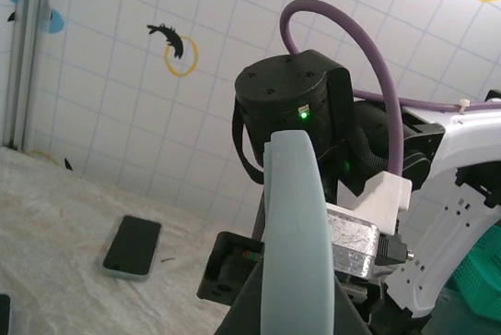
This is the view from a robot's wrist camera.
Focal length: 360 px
[request] Measured side to side, is the phone at pixel 128,258 larger than 10 centimetres? Return a boolean.
[reply] false
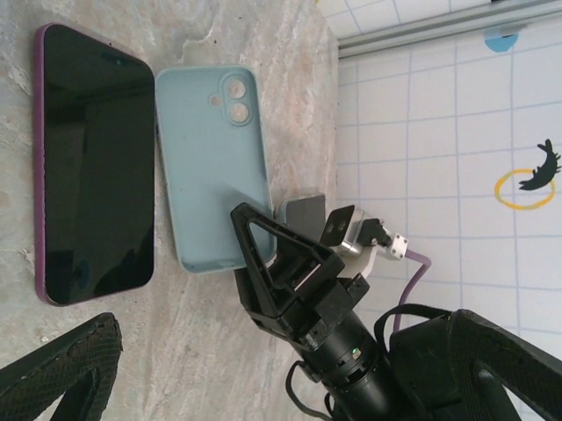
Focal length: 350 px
[request] Measured side to side, is the light blue case larger than 4 centimetres? Return a boolean.
[reply] true
